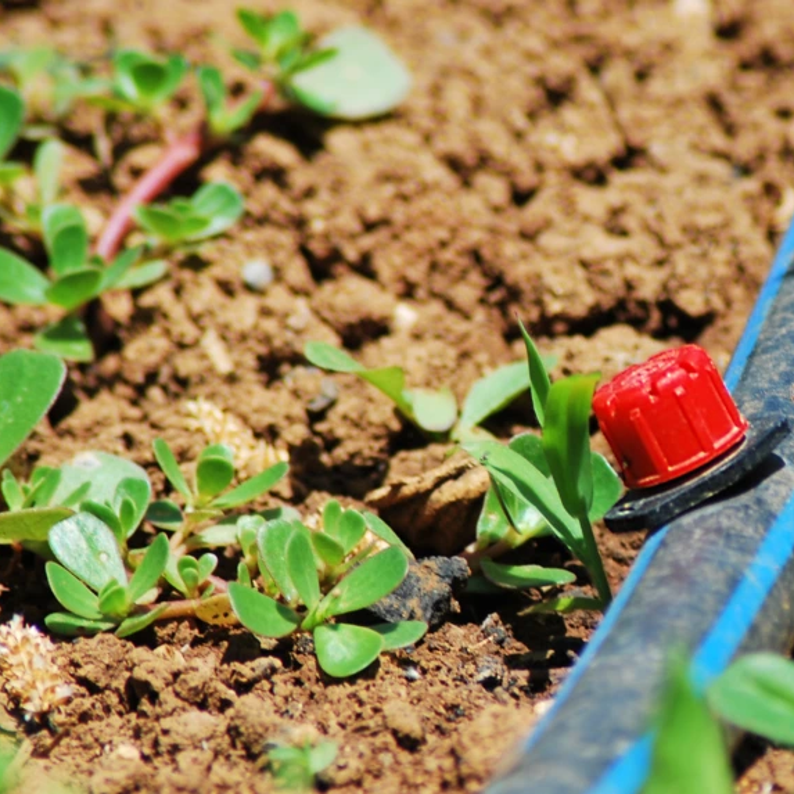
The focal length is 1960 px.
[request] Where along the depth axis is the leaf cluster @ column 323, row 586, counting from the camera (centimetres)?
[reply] 24.2
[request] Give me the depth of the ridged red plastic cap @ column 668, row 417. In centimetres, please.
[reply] 22.4
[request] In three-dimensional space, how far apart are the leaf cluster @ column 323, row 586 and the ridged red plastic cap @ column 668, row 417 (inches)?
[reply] 2.0
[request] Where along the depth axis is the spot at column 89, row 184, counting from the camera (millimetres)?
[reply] 306
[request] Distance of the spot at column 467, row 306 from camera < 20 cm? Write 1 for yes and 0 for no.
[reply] 0
